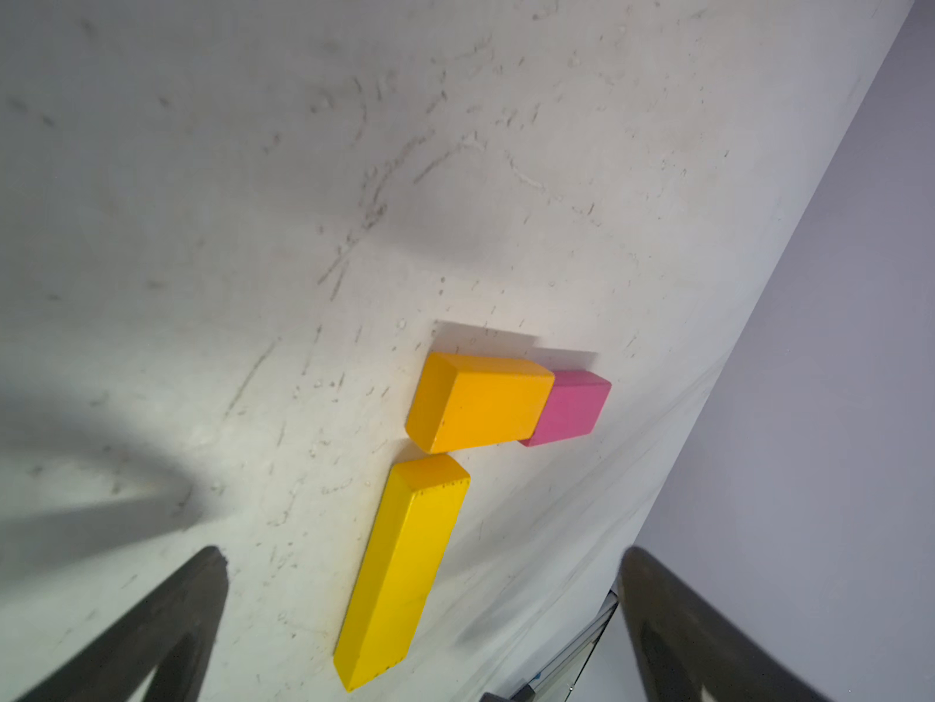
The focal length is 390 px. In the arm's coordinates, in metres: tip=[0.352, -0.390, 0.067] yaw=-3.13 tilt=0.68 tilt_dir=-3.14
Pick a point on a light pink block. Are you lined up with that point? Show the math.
Light pink block: pixel (578, 396)
Where the gripper would land if lowered straight down: (340, 463)
Offset right in the image ≈ 0.112 m
Offset up in the image ≈ -0.014 m, ignoring height (the point only appears above the landing spot because of the viewpoint)
Image right, in the arm's axes = (cos(yaw), sin(yaw)) = (cos(-3.13), sin(-3.13)) = (-1.000, -0.012)
Image up, in the arm's axes = (-sin(yaw), cos(yaw)) = (0.012, -1.000)
Move = offset right × image right + offset up × image up = 0.112 × (-1.000, -0.012) + (-0.014) × (0.012, -1.000) = (-0.112, 0.013) m
Goal = tip + move = (0.352, -0.390) + (-0.112, 0.013) = (0.240, -0.377) m
Length of the move = √((-0.112)² + 0.013²) = 0.113 m
Lined up (within 0.02 m)? 0.113 ≥ 0.02, so no
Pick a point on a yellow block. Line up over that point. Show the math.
Yellow block: pixel (426, 488)
Where the gripper would land if lowered straight down: (340, 463)
Offset right in the image ≈ 0.023 m
Offset up in the image ≈ -0.014 m
Image right, in the arm's axes = (cos(yaw), sin(yaw)) = (cos(-3.13), sin(-3.13)) = (-1.000, -0.012)
Image up, in the arm's axes = (-sin(yaw), cos(yaw)) = (0.012, -1.000)
Move = offset right × image right + offset up × image up = 0.023 × (-1.000, -0.012) + (-0.014) × (0.012, -1.000) = (-0.023, 0.014) m
Goal = tip + move = (0.352, -0.390) + (-0.023, 0.014) = (0.329, -0.376) m
Length of the move = √((-0.023)² + 0.014²) = 0.027 m
Lined up to begin with (within 0.02 m)? 0.027 ≥ 0.02, so no
